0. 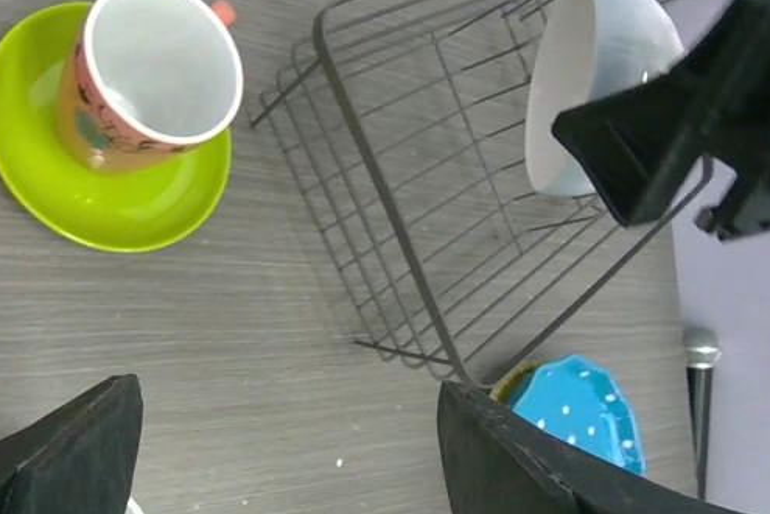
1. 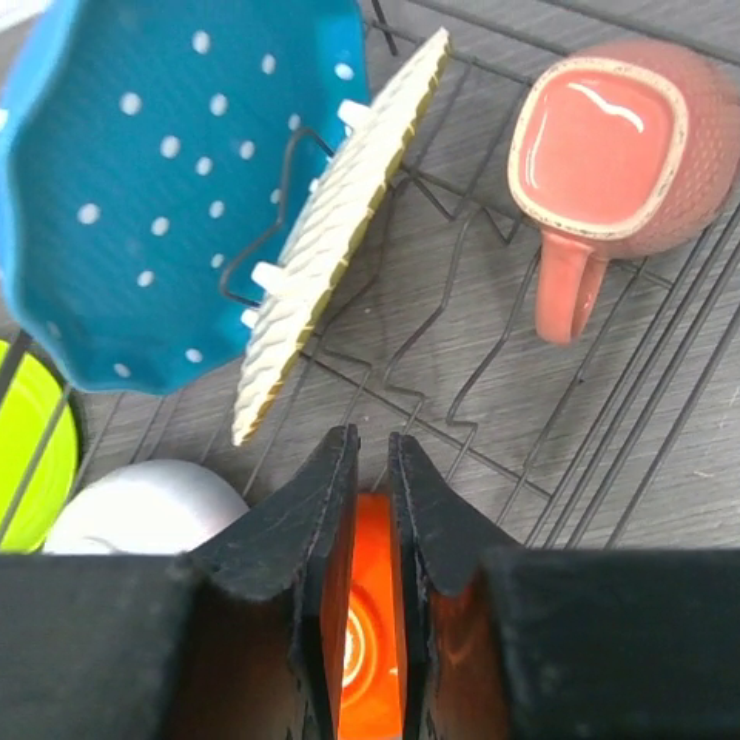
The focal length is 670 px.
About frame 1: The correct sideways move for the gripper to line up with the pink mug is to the right.
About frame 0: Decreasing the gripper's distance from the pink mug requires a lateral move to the left.
